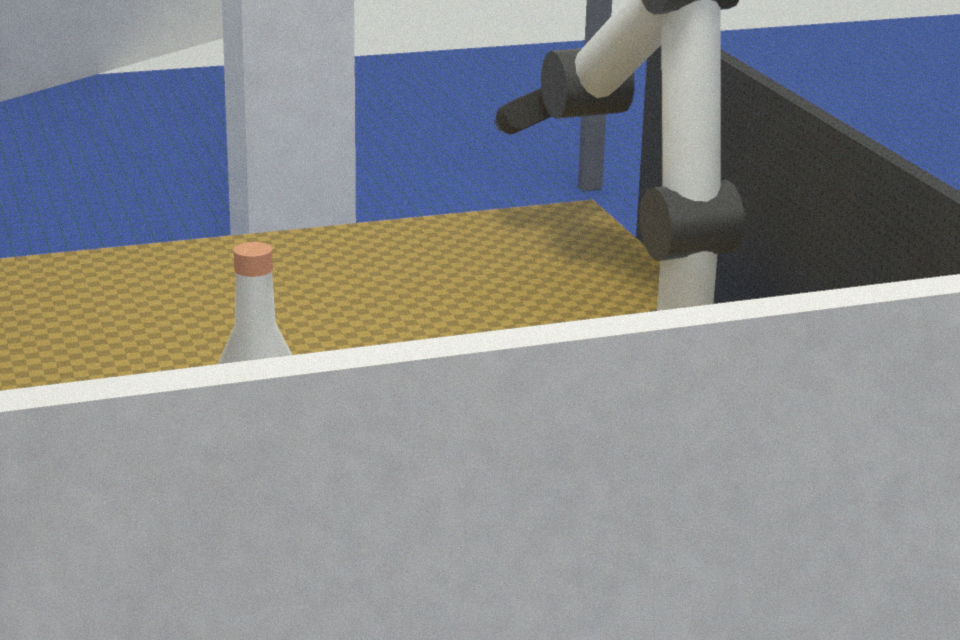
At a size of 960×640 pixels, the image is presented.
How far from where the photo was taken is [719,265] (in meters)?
2.179

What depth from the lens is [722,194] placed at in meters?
1.835

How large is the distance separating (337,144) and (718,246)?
208.1cm

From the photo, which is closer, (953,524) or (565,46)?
(953,524)

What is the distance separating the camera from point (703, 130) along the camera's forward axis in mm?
1804

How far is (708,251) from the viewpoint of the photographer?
6.055 feet

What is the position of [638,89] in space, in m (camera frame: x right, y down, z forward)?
(0.518, -0.754, 5.773)

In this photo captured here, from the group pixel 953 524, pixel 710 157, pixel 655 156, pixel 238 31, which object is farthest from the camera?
pixel 238 31

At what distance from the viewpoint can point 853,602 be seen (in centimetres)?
93.6

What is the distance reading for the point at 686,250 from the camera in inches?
72.01

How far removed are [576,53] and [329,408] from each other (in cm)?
128.0

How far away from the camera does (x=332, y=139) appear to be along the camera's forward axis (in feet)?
12.514

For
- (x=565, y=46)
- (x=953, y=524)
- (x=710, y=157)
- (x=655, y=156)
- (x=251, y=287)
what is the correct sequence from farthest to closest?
(x=565, y=46)
(x=655, y=156)
(x=710, y=157)
(x=251, y=287)
(x=953, y=524)

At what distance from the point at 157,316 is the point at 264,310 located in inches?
24.96

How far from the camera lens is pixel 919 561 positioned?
940 mm

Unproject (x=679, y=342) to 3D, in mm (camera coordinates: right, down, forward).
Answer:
(94, 11, 834)

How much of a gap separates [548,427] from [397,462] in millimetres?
74

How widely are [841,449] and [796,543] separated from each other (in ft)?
0.182

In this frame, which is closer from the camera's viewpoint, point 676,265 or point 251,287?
point 251,287

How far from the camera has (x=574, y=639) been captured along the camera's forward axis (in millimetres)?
884

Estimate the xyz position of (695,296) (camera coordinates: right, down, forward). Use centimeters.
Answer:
(22.7, -2.5, 186.2)

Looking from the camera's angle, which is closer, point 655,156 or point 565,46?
point 655,156

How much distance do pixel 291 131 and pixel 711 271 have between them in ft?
6.736
